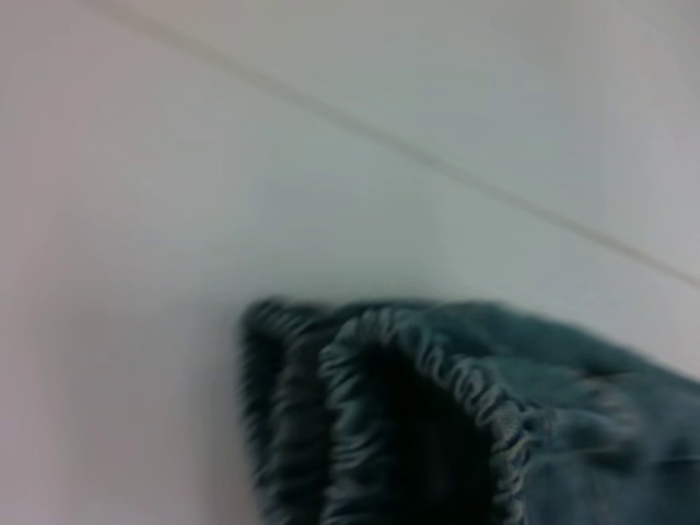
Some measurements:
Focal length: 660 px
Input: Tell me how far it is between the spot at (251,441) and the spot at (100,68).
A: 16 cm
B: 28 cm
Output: A
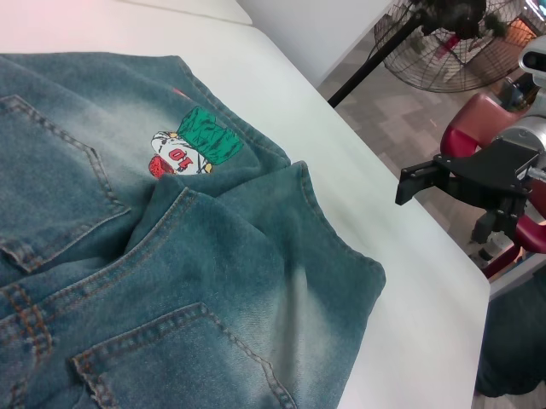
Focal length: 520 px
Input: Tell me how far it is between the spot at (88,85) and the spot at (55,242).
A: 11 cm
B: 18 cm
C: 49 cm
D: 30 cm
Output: B
